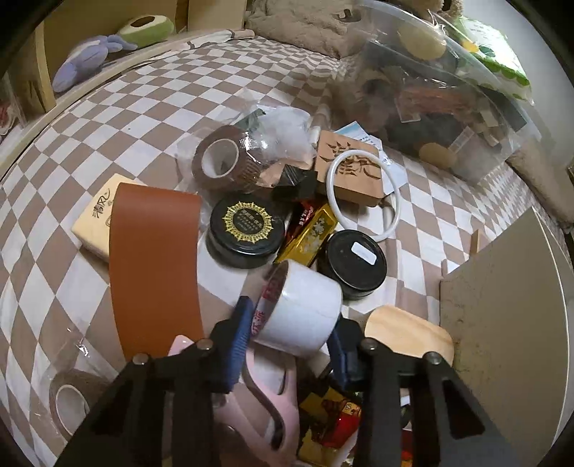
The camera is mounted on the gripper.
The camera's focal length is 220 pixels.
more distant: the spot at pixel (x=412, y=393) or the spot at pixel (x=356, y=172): spot at pixel (x=356, y=172)
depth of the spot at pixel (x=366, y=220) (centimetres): 19
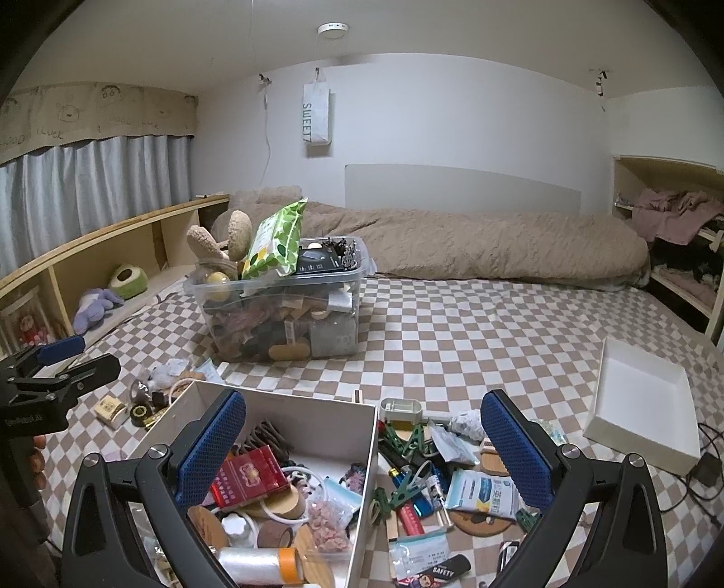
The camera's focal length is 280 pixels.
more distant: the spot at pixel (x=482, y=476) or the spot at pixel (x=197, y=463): spot at pixel (x=482, y=476)
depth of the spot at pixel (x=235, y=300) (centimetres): 51
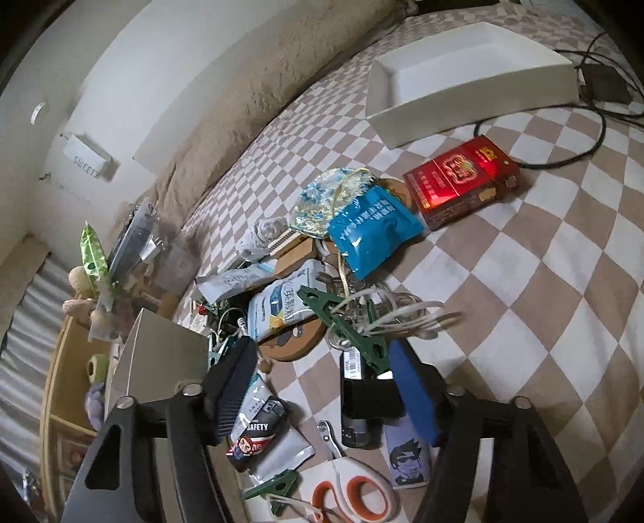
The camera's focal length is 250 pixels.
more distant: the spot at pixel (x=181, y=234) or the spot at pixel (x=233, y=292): spot at pixel (x=181, y=234)
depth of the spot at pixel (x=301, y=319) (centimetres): 22
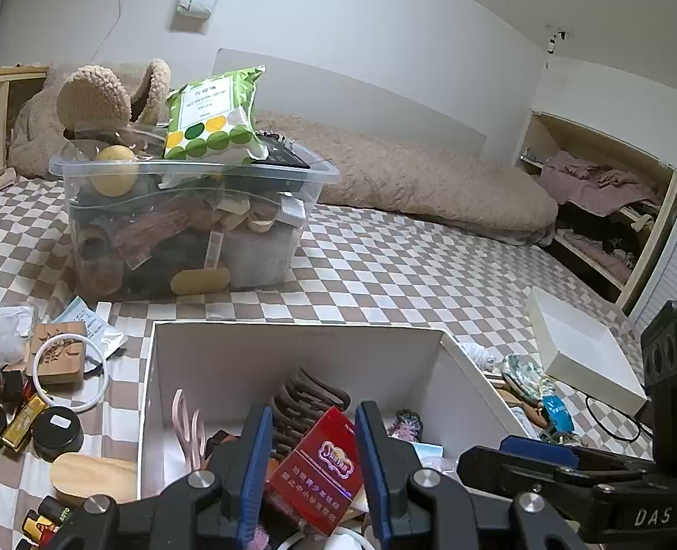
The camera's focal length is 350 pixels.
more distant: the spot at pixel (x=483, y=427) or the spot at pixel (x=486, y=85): spot at pixel (x=486, y=85)
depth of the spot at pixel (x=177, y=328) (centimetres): 23
